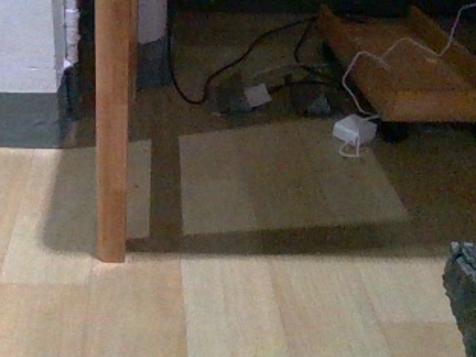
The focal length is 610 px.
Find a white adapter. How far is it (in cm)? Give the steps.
Position in the image: (355, 131)
Edges: (335, 124), (372, 136)
Apparent span = sqrt((372 - 335)^2 + (136 - 124)^2) = 39 px
Physical span: about 7.0 cm
Distance from the camera = focal length * physical span / apparent span = 610 * 7.0 / 39 = 109.5 cm
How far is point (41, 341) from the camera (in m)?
0.715
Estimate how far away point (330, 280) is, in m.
0.811
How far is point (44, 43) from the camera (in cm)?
106.1
